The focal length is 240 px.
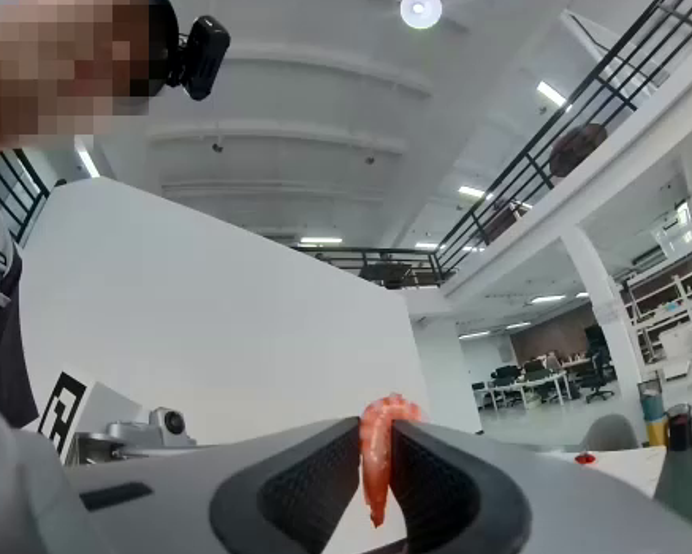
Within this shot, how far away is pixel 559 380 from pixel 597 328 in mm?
1950

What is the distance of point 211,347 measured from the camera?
126.6 centimetres

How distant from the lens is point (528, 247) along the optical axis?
7.997 feet

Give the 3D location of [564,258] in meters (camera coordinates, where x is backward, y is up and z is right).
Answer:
(-2.958, 0.406, 3.508)

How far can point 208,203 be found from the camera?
5789 millimetres

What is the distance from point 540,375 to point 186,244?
722.0 cm

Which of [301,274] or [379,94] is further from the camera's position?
[379,94]

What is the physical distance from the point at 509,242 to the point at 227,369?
10.691ft

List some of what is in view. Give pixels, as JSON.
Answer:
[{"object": "shrimp", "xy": [376, 462]}]

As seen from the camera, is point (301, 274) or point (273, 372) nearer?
point (273, 372)

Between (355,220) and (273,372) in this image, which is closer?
(273,372)

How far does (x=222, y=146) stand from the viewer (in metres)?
4.585

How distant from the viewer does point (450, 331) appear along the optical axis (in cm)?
518.9

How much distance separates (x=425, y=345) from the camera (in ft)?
16.247

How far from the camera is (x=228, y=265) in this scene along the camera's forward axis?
1.607m

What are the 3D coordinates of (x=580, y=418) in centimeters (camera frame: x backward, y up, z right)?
(-262.0, -249.7, 421.0)

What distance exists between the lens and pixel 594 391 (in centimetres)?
361.7

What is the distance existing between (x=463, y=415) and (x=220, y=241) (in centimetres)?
534.2
